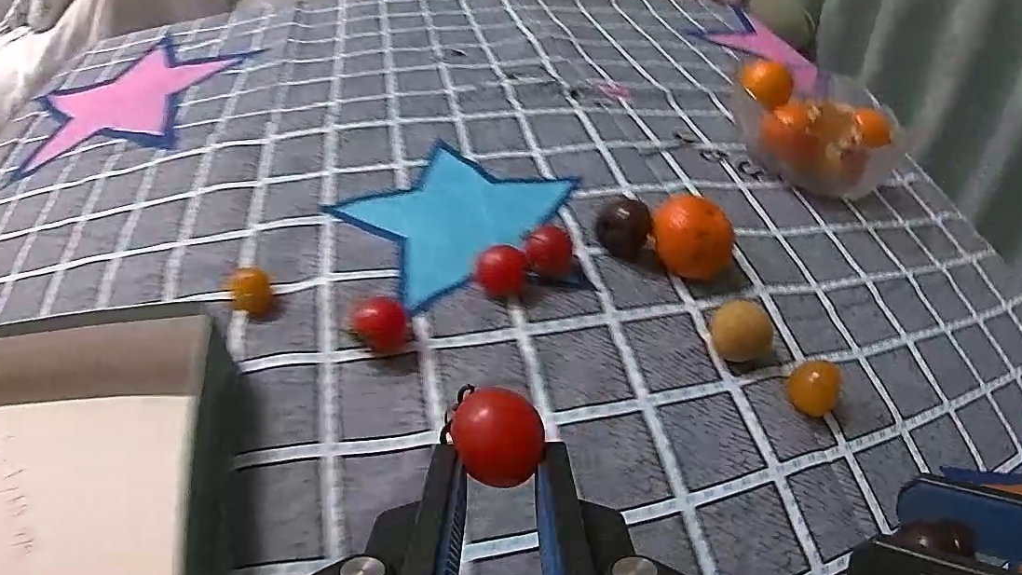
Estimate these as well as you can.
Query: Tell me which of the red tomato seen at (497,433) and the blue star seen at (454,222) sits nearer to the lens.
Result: The red tomato is nearer.
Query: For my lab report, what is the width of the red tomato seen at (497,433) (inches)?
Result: My estimate is 0.8 in.
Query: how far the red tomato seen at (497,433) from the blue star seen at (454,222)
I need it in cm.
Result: My estimate is 17.7 cm.
